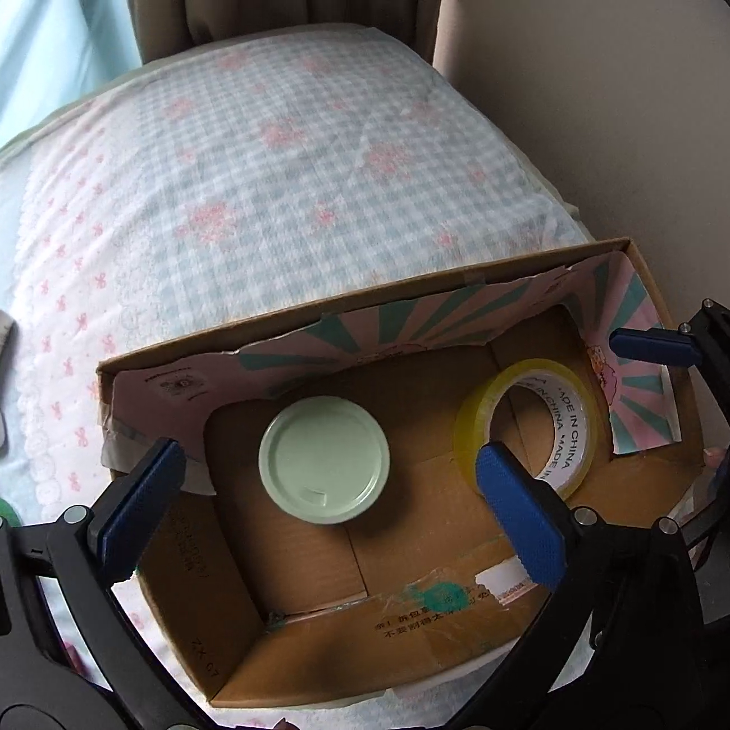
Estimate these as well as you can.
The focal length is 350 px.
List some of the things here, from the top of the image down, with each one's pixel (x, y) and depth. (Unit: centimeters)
1. yellow tape roll: [572, 407], 19.2 cm
2. light green round lid: [323, 460], 17.5 cm
3. cardboard box: [261, 606], 17.8 cm

